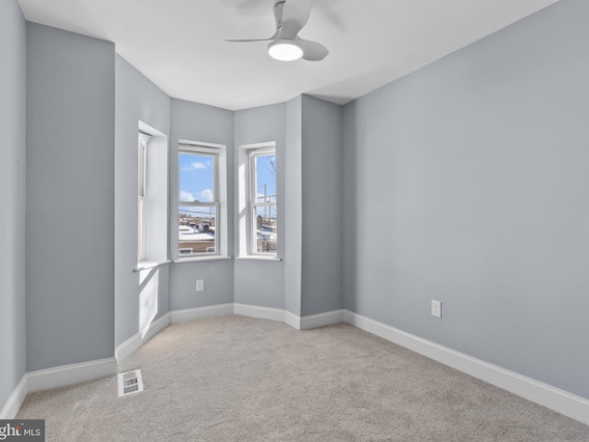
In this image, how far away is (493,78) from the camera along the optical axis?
228 centimetres

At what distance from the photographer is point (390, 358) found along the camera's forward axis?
8.88ft

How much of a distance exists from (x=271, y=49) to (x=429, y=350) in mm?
2638

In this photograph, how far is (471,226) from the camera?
242cm

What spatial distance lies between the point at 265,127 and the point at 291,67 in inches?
42.5

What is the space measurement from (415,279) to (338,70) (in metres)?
2.02

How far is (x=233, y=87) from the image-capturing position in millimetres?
3324

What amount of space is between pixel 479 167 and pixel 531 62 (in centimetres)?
73

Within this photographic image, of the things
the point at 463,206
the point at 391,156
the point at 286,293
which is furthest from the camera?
the point at 286,293

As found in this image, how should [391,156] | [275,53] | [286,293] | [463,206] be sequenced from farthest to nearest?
1. [286,293]
2. [391,156]
3. [463,206]
4. [275,53]

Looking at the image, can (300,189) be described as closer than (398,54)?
No

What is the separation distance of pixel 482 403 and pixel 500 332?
497mm

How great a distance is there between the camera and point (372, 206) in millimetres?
3357

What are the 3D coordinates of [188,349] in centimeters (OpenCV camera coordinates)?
(-96, 116, 295)

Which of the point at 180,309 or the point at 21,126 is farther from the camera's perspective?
the point at 180,309

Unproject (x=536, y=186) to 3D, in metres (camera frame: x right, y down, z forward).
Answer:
(1.57, -0.23, 2.03)

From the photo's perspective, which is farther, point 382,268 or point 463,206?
point 382,268

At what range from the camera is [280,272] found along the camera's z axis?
3.78m

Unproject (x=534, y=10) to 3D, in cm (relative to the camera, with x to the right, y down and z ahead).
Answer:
(154, -134, 201)

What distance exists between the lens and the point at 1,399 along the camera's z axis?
1.83 metres

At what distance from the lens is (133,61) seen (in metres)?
2.82

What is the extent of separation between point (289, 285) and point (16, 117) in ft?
8.86

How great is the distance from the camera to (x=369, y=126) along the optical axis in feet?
11.1
